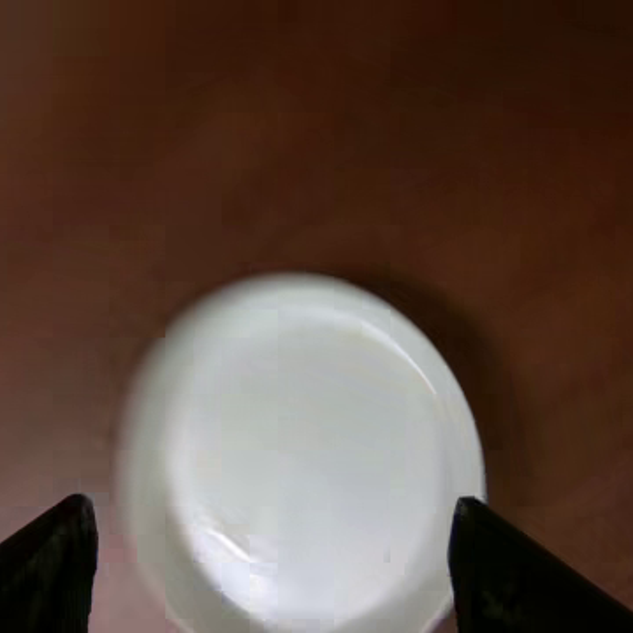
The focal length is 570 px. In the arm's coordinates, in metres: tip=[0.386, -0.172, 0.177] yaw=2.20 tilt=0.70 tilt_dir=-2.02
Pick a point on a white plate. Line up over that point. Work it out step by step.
White plate: at (299, 463)
Where the gripper would land: (421, 457)
Offset right in the image ~ -0.059 m
Offset up in the image ~ -0.005 m
Image right, in the arm's axes = (cos(yaw), sin(yaw)) = (cos(2.20), sin(2.20)) = (-0.589, 0.808)
Image up, in the arm's axes = (-sin(yaw), cos(yaw)) = (-0.808, -0.589)
Move = offset right * image right + offset up * image up = -0.059 * (-0.589, 0.808) + (-0.005) * (-0.808, -0.589) = (0.039, -0.045) m
Goal = tip + move = (0.386, -0.172) + (0.039, -0.045) = (0.425, -0.217) m
Length of the move = sqrt(0.039**2 + (-0.045)**2) = 0.060 m
Lined up before moving (within 0.02 m)? 0.060 >= 0.02, so no
